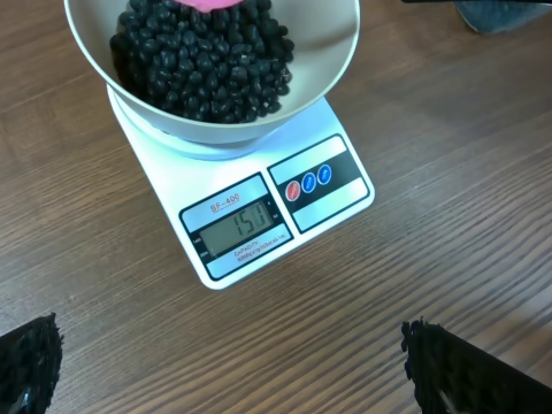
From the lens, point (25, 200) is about 25.3 cm away.
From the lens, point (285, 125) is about 28.7 cm away.
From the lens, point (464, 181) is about 34.3 cm away.
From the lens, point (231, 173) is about 26.9 cm away.
